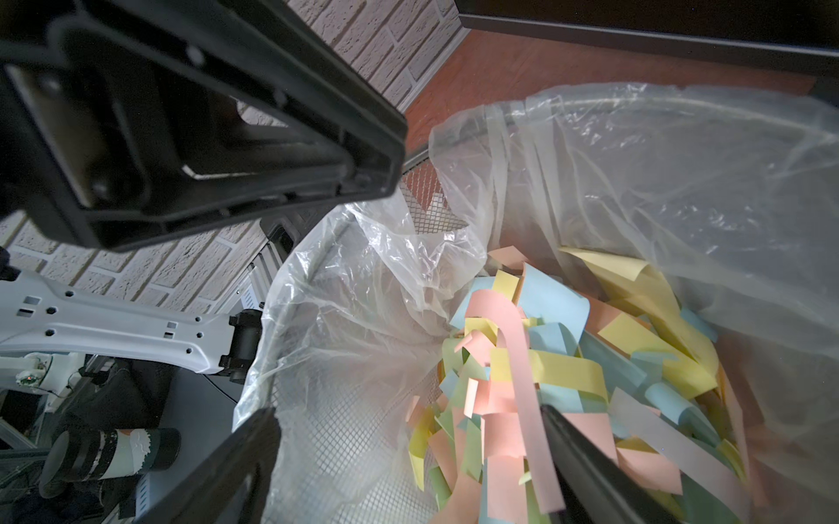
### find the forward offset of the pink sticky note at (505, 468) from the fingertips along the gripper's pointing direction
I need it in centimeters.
2.9cm

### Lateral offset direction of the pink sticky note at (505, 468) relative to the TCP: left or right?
right

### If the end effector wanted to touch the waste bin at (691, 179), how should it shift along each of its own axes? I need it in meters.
0.099m right, 0.065m up, 0.042m forward

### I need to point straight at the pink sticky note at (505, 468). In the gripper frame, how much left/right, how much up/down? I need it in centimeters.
5.1cm right, 7.2cm down

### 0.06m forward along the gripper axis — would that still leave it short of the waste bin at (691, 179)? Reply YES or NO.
NO

